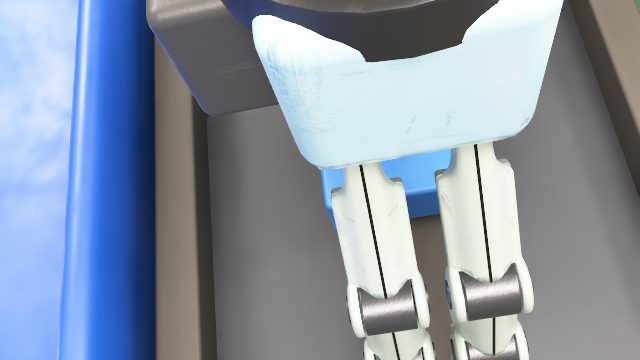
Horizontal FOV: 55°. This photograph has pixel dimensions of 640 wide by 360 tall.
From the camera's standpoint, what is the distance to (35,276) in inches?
11.12

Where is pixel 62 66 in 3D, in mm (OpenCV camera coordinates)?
(-139, -61, 330)

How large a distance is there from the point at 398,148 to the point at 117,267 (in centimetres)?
14.5

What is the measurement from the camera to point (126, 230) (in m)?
0.244

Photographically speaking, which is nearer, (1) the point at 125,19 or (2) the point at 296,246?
(2) the point at 296,246

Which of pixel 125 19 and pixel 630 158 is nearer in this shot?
pixel 630 158

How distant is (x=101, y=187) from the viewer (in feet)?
0.752

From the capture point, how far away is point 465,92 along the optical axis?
0.366 feet

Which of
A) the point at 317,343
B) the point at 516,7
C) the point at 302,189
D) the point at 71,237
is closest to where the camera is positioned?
the point at 516,7

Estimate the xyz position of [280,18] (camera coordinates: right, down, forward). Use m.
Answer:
(-0.006, -0.026, 0.097)

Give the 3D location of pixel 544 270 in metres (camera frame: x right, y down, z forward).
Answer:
(0.088, 0.036, 0.240)

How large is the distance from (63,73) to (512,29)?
0.287 metres

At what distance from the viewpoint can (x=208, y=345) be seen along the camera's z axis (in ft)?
0.775

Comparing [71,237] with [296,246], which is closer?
[71,237]

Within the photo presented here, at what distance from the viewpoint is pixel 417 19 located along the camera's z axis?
0.091 metres

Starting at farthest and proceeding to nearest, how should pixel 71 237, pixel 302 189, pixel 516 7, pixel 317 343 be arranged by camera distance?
1. pixel 302 189
2. pixel 317 343
3. pixel 71 237
4. pixel 516 7

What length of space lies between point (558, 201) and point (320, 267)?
3.98 inches

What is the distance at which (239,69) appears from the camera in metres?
0.127

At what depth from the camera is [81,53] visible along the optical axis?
0.251 m

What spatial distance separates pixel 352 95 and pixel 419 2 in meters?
0.024

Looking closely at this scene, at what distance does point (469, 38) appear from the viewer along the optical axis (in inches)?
3.85

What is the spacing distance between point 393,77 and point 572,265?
0.167 m

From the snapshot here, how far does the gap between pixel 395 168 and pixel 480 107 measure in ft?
0.320
